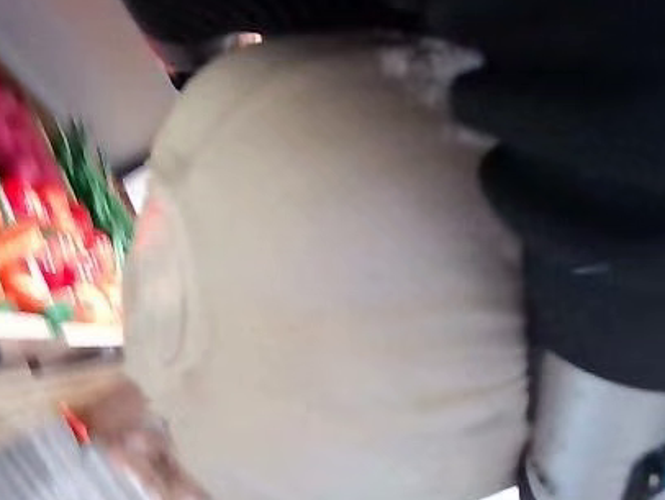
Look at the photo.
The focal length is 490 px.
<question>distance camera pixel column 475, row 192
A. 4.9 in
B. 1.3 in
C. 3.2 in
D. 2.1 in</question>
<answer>C</answer>
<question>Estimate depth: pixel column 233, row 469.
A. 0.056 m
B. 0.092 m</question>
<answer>B</answer>
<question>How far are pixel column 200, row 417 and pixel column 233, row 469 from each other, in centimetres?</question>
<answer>1.2 cm.</answer>
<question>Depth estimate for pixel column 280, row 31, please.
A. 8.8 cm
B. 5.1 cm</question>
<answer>A</answer>
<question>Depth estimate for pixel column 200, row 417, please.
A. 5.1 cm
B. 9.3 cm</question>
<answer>B</answer>
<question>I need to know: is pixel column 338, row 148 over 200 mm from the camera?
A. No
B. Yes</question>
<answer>A</answer>
